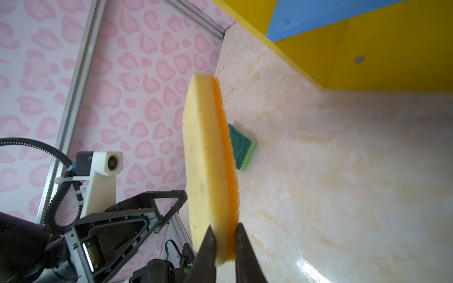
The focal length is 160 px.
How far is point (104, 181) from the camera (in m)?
0.217
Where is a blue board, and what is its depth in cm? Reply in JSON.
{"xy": [299, 16], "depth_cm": 13.4}
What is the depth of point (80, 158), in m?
0.207
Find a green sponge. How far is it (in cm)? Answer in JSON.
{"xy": [244, 145], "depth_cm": 35.0}
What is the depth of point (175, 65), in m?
0.627
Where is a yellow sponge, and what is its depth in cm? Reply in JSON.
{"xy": [213, 195], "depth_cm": 8.7}
